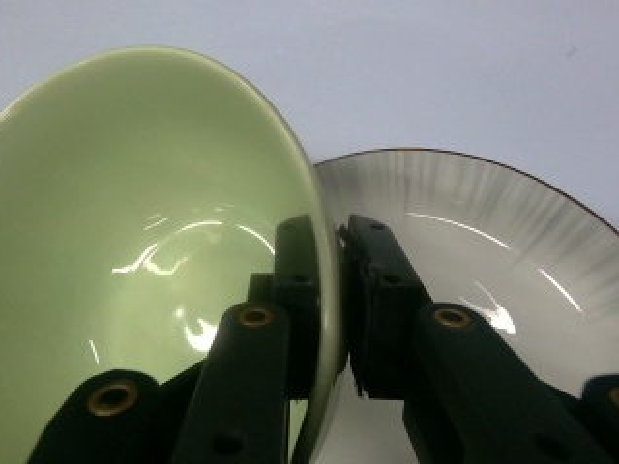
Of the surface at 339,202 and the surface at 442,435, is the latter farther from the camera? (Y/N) N
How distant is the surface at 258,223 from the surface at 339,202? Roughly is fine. about 39 millimetres
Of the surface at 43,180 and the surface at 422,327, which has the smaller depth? the surface at 422,327
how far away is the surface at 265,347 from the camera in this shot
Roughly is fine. about 64 millimetres
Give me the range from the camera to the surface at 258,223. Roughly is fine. about 169 millimetres
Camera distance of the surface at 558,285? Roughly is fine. about 163 millimetres
